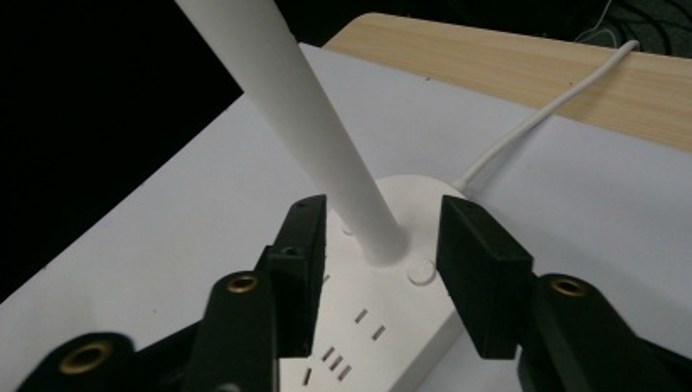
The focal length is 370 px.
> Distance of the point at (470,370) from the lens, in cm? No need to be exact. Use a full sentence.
The depth of the point at (470,370) is 18 cm.
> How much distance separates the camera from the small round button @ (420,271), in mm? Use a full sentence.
The estimated depth of the small round button @ (420,271) from the camera is 181 mm.
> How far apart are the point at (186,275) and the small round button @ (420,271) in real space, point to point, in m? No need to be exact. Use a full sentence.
The distance from the point at (186,275) to the small round button @ (420,271) is 0.20 m.
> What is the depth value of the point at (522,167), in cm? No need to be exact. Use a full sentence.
The point at (522,167) sits 23 cm from the camera.
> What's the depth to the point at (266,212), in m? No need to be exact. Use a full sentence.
The distance from the camera to the point at (266,212) is 0.30 m.
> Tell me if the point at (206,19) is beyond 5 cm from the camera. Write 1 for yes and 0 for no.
1
